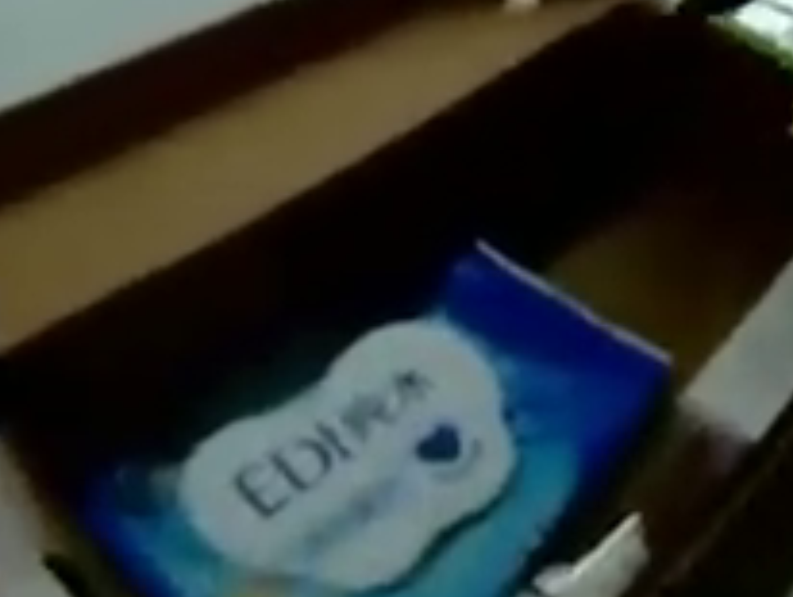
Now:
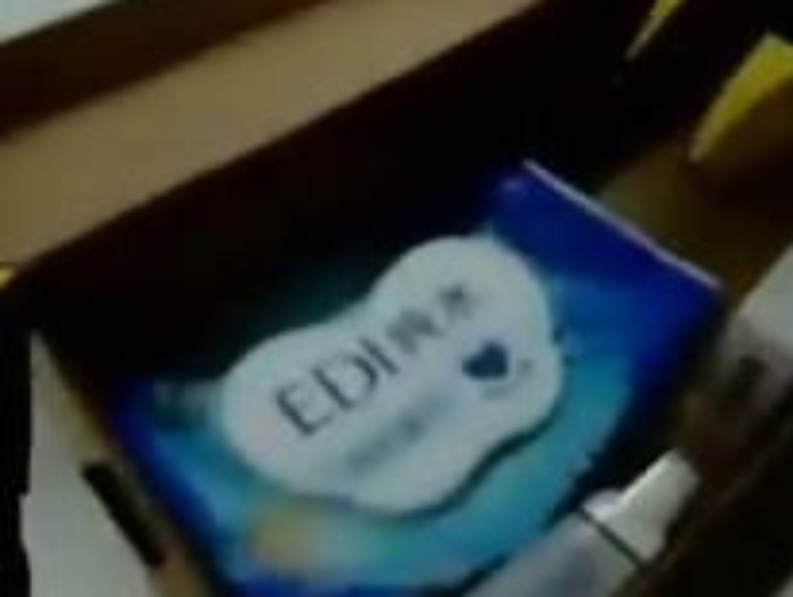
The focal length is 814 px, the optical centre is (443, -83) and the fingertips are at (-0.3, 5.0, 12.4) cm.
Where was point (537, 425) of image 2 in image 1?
[488, 505]
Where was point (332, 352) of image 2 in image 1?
[288, 436]
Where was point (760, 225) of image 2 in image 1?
[712, 298]
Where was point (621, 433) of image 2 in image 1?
[571, 511]
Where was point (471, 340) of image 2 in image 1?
[423, 424]
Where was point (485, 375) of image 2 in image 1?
[437, 458]
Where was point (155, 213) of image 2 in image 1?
[117, 304]
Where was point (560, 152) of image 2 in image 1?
[511, 233]
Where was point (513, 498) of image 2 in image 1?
[466, 575]
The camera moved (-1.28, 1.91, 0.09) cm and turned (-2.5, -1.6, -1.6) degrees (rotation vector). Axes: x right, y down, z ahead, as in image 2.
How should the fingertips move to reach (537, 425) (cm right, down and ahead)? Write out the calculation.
Match in image 1: (488, 505)
Lens distortion: too large to triangulate
Depth by eye ≈ 20.4 cm
Right of the camera ≈ 2.7 cm
Down from the camera ≈ 14.9 cm
Offset = (right, down, depth) − fingertips = (2.7, 14.9, 20.4) − (-0.3, 5.0, 12.4) = (3.0, 9.9, 8.0) cm
Would the fingertips close on that exact spot? no
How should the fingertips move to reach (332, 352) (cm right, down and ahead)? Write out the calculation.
Match in image 1: (288, 436)
Lens distortion: too large to triangulate
Depth by eye ≈ 22.2 cm
Right of the camera ≈ -3.4 cm
Down from the camera ≈ 13.3 cm
Offset = (right, down, depth) − fingertips = (-3.4, 13.3, 22.2) − (-0.3, 5.0, 12.4) = (-3.1, 8.3, 9.8) cm
Would the fingertips close on that exact spot? no
